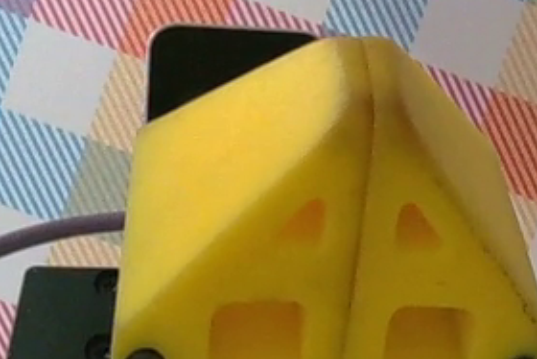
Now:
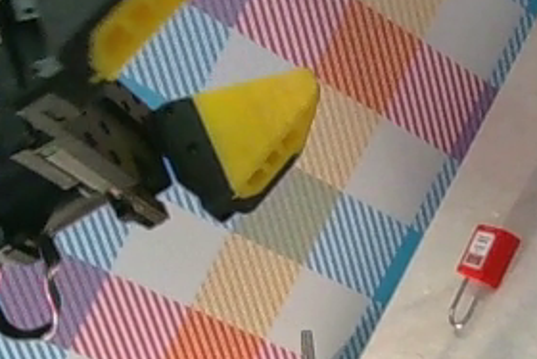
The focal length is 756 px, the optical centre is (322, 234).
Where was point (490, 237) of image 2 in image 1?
out of view
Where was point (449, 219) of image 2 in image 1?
out of view
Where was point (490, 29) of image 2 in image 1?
out of view
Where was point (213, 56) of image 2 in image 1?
hidden
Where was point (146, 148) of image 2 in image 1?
hidden
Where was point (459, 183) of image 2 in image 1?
out of view
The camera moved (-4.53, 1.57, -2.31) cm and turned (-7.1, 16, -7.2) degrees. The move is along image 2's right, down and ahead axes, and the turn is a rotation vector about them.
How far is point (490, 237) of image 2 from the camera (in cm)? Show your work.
Same point in image 1: out of view, so can't triangulate
Depth by eye ~ 60.2 cm
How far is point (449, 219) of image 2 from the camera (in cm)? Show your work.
Same point in image 1: out of view, so can't triangulate
Depth by eye ~ 71.5 cm
